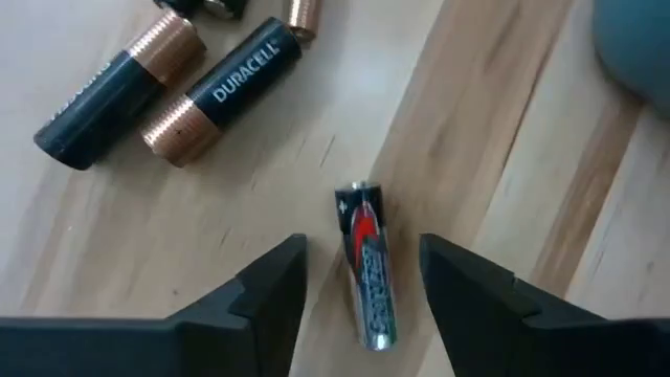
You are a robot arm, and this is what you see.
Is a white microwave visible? no
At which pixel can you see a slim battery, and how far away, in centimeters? (366, 262), 8.6 centimetres
